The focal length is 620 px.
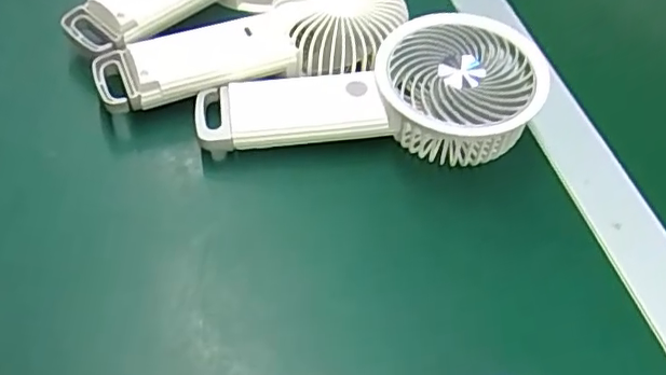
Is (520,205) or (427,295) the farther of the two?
(520,205)

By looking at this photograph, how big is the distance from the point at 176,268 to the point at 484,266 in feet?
0.487

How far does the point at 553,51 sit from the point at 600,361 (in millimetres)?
1162

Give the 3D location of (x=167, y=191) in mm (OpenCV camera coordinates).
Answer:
(-85, 2, 323)

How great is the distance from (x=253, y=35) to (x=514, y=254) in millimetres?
184

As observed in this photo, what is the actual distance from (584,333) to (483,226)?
0.070m

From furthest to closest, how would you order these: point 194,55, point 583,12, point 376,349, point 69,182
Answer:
point 583,12 > point 194,55 > point 69,182 > point 376,349

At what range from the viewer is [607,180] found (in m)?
0.334

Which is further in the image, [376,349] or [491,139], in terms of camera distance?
[491,139]

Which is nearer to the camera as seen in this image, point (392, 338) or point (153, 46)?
point (392, 338)

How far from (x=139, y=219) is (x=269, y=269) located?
0.233 feet

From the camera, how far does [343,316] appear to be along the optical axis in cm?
29.2

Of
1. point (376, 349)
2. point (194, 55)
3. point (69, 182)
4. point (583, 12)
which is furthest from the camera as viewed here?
point (583, 12)

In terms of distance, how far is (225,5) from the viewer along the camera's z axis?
408 mm

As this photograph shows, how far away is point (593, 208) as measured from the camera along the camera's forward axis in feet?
1.103

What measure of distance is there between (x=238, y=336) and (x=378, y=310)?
6.6 cm

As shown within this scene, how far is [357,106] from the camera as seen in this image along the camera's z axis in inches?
12.99

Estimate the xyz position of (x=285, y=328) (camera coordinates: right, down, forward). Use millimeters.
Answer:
(-22, 64, 284)

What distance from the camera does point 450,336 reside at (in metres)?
0.286

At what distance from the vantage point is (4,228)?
0.305m

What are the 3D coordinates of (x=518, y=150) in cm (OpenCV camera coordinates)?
(10.3, -2.1, 34.5)

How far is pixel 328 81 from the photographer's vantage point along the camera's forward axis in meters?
0.342

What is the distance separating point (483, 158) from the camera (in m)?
0.340
